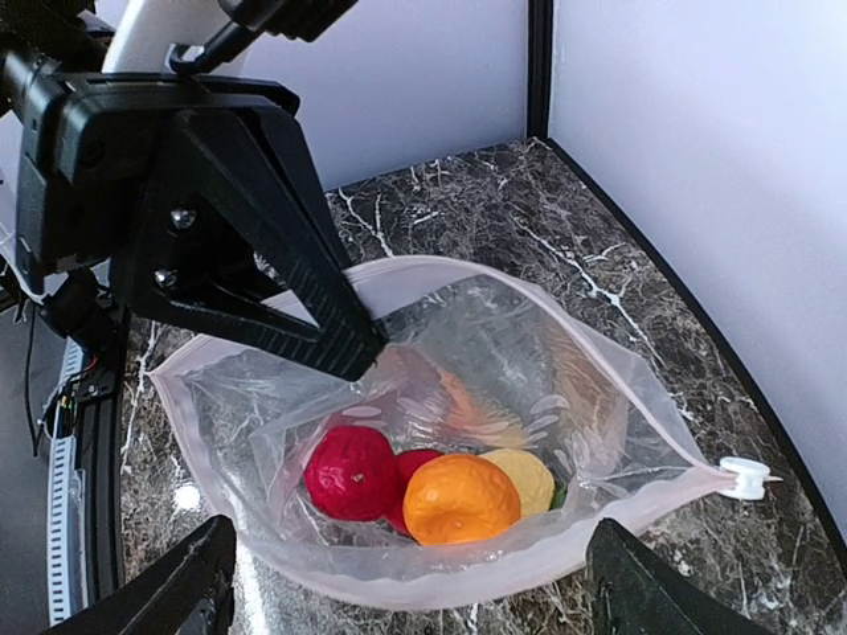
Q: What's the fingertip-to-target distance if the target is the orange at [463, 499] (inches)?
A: around 7.4in
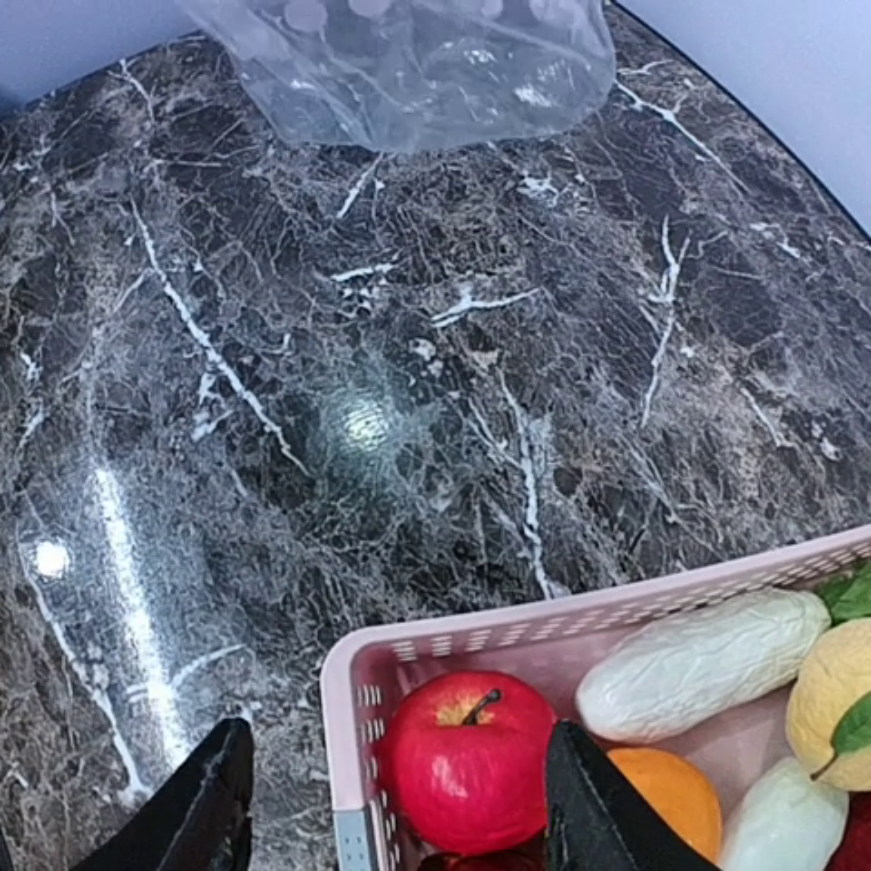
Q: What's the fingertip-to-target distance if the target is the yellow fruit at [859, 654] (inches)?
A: around 8.2in
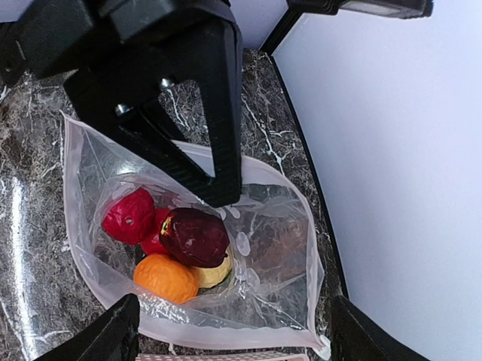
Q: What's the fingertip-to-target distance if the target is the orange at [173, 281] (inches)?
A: around 8.0in
